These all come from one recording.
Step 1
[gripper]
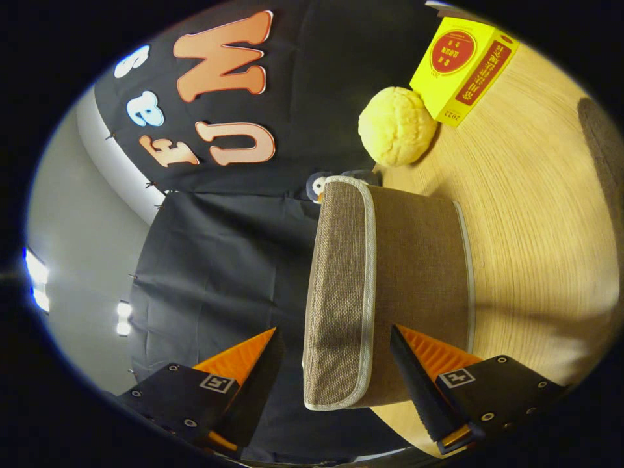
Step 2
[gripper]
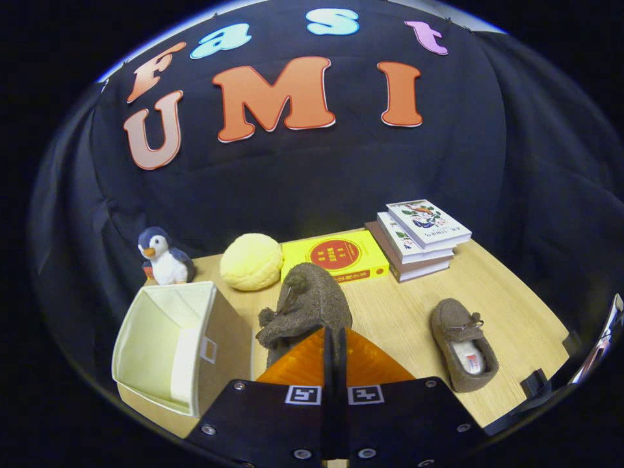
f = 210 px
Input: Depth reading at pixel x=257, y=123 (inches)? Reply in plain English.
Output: The distance between the lens and pixel x=257, y=123 is 21.3 inches.
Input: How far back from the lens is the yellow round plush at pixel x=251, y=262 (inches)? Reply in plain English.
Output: In camera coordinates, the yellow round plush at pixel x=251, y=262 has a depth of 17.9 inches.
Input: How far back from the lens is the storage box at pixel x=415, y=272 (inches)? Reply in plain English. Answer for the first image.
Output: In camera coordinates, the storage box at pixel x=415, y=272 has a depth of 6.9 inches.
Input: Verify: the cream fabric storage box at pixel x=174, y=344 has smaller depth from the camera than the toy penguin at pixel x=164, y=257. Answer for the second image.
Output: yes
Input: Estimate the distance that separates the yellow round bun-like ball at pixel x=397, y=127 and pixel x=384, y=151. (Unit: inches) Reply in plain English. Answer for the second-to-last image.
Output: The yellow round bun-like ball at pixel x=397, y=127 and pixel x=384, y=151 are 2.1 inches apart.
